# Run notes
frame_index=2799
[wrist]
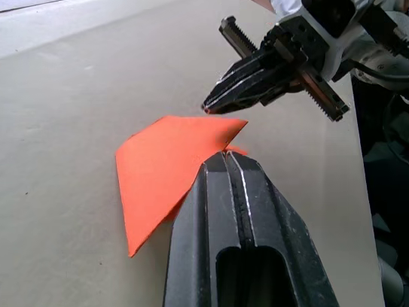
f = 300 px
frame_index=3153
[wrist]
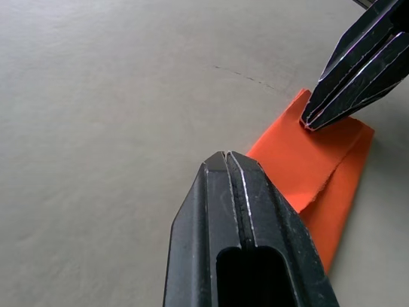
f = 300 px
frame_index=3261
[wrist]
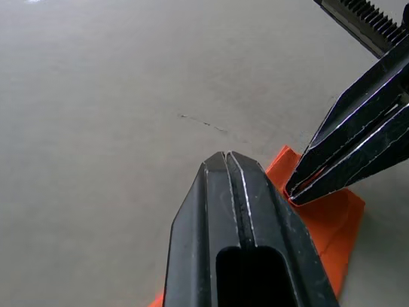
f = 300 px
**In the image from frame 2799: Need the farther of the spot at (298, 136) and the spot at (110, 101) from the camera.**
spot at (298, 136)

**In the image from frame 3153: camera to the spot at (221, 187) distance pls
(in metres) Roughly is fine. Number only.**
0.07

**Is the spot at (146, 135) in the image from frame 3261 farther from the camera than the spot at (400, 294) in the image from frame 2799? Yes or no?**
No

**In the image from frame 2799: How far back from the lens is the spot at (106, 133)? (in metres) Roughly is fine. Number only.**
0.23

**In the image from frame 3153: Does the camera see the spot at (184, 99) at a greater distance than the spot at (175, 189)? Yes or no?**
Yes

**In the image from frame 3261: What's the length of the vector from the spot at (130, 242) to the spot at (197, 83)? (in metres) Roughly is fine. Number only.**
0.08

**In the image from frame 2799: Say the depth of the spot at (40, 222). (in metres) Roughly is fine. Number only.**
0.17

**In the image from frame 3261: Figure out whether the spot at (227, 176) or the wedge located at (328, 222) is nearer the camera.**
spot at (227, 176)

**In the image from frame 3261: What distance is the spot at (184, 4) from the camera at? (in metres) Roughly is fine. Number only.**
0.18

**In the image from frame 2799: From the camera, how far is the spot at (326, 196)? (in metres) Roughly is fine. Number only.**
0.27

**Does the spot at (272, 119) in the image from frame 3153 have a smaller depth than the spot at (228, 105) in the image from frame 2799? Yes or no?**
Yes

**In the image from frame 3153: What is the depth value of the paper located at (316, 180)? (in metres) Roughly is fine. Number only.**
0.11

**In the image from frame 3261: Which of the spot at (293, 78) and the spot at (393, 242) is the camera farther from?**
spot at (293, 78)

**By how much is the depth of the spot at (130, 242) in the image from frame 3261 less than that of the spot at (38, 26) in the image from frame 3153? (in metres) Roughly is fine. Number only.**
0.05

